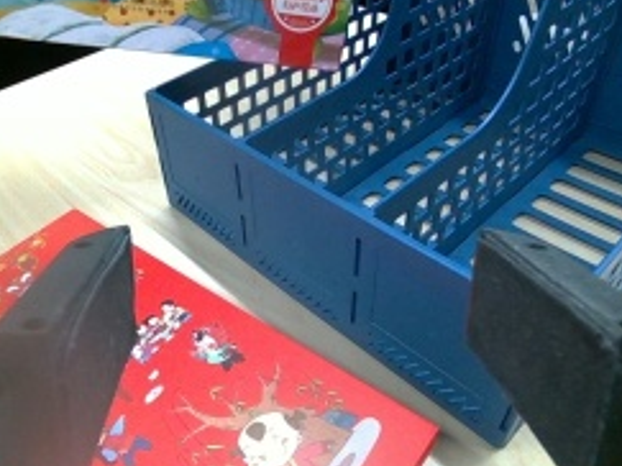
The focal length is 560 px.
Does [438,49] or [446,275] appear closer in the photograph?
[446,275]

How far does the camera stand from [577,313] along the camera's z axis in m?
0.078

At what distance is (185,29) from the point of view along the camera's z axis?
0.946 ft

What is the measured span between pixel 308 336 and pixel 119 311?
8.54 inches

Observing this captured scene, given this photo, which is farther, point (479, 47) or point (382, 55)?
point (479, 47)

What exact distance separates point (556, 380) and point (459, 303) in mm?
143

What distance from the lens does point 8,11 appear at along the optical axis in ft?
0.885

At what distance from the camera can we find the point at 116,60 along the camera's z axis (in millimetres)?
554

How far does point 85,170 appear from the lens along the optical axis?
418 mm

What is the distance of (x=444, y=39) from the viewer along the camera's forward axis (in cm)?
39.0

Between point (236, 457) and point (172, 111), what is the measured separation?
190 millimetres

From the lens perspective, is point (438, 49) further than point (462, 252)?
Yes

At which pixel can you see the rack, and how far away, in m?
(426, 180), 0.277 m

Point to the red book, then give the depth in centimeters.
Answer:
(223, 410), 23.0 centimeters

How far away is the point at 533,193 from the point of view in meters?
0.381

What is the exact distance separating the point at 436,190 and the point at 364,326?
0.078m

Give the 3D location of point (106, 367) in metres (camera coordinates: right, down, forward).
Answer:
(-0.032, 0.021, 0.083)

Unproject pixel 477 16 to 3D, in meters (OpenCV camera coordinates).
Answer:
(0.115, -0.151, 0.401)

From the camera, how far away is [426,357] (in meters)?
0.254
